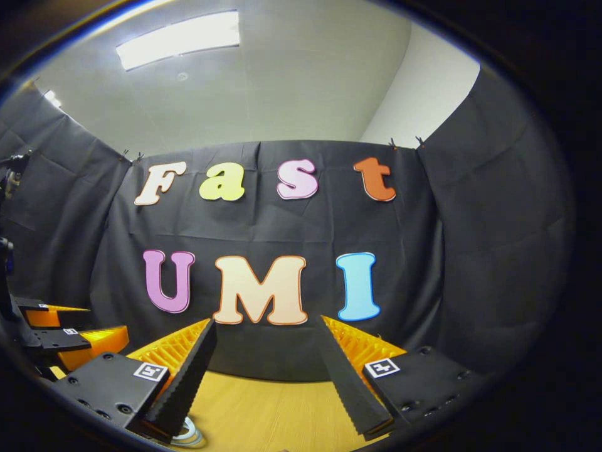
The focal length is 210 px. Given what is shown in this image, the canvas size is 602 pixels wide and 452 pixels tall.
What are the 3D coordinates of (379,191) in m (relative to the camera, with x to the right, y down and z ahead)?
(0.400, -0.192, 0.949)

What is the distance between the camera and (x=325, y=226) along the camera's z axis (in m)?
0.87

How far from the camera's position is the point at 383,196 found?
0.94 meters

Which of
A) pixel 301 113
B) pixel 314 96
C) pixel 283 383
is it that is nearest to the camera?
pixel 283 383

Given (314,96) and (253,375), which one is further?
(314,96)

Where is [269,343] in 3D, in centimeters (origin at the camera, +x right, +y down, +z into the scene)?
(-10.1, 51.1, 64.5)

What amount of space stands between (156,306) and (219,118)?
2425 millimetres

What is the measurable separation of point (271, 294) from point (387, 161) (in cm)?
99.3

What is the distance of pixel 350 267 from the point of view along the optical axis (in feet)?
2.61

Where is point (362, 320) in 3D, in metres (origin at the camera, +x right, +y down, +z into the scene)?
(0.264, 0.418, 0.701)

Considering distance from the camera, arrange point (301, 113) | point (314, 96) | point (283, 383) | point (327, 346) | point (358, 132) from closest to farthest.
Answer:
point (327, 346) < point (283, 383) < point (314, 96) < point (301, 113) < point (358, 132)

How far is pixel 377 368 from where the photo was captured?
66mm

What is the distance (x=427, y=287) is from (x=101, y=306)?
1.67 metres

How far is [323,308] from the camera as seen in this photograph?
72.3 cm

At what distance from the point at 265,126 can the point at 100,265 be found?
244.9 cm

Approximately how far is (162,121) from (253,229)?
97.47 inches

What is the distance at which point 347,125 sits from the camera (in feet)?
7.46

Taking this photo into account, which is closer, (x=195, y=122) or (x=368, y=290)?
(x=368, y=290)

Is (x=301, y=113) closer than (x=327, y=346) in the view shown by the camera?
No

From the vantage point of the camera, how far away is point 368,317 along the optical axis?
2.318 ft

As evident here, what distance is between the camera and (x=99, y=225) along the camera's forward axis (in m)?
0.69

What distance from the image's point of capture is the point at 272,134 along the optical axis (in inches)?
96.13

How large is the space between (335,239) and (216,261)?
505 millimetres
